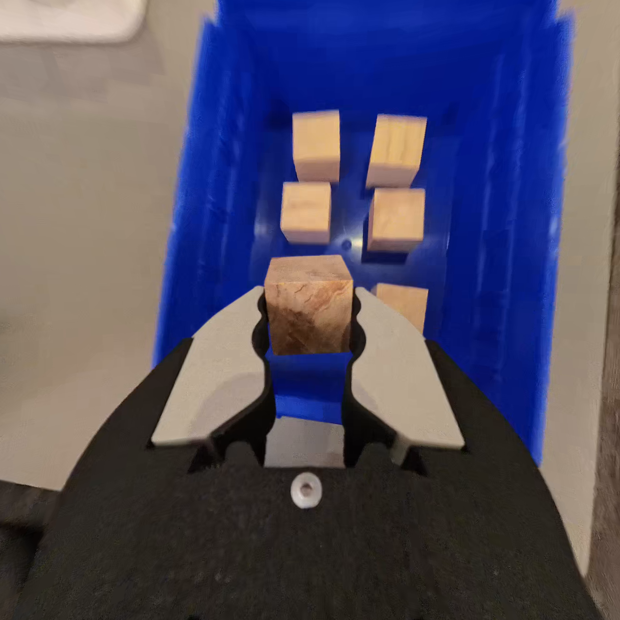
The camera is separated from the open blue bin located at (208,201) by 18.3 centimetres.
The darker wooden cube located at (308,312) sits 11.9 centimetres from the camera.
Measured from the camera, point (430,198) is 24.3 centimetres away.
Comparing how far point (223,5) and point (296,76) are from the camera, the farther is point (296,76).
Point (237,408) appears at a camera distance of 6.8 centimetres.
